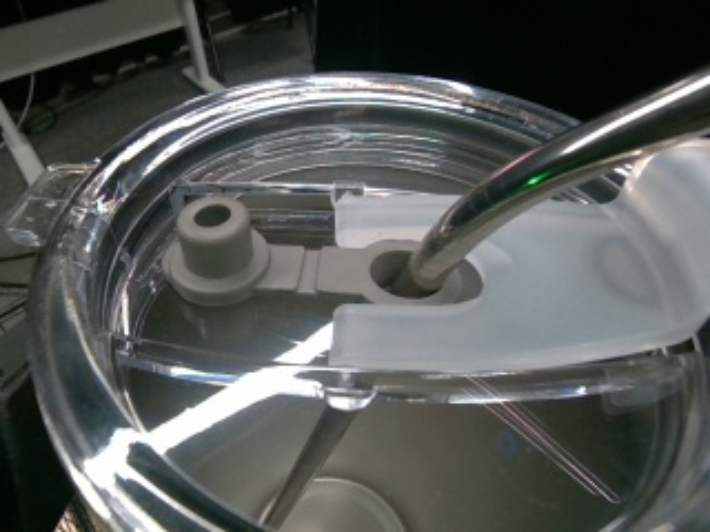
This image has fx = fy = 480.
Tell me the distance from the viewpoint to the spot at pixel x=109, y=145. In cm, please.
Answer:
About 169.3 centimeters
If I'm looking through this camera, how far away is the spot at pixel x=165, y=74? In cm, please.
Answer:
About 206.4 centimeters
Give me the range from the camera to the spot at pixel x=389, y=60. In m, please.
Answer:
About 1.585 meters
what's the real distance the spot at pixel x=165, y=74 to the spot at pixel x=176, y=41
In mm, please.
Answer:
About 181 millimeters
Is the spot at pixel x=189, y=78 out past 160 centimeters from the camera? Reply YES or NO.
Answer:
YES
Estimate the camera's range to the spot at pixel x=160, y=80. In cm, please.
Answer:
About 202.1 centimeters
